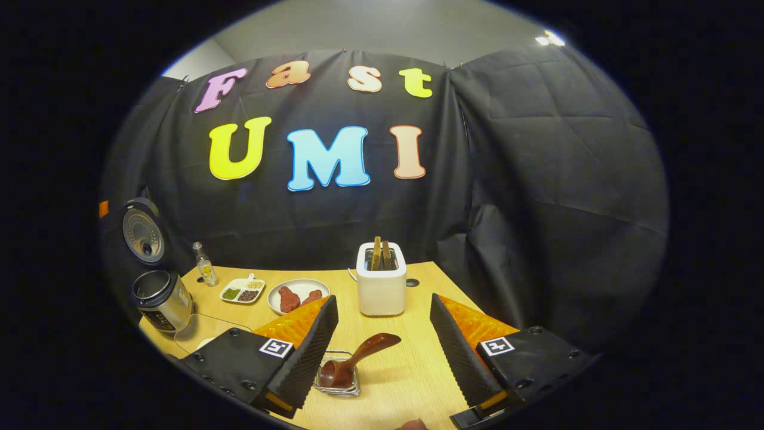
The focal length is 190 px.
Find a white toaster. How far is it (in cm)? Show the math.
Location: (380, 282)
Edge pixels: (357, 279), (406, 279)
Size in pixels = 406 - 357 = 49 px
Physical size: about 11.3 cm
Depth = focal length * physical size / size in pixels = 190 * 11.3 / 49 = 43.8 cm
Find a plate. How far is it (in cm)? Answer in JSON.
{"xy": [301, 285], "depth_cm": 57.3}
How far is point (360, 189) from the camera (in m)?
0.849
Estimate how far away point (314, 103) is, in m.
0.708
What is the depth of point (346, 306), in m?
0.491
